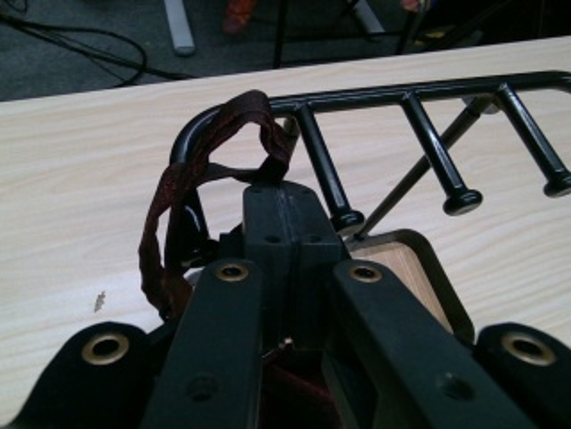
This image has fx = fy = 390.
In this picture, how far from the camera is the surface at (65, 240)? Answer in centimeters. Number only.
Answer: 29.4
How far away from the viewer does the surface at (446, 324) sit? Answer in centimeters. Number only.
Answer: 31.0
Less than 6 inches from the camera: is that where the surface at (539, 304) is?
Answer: No
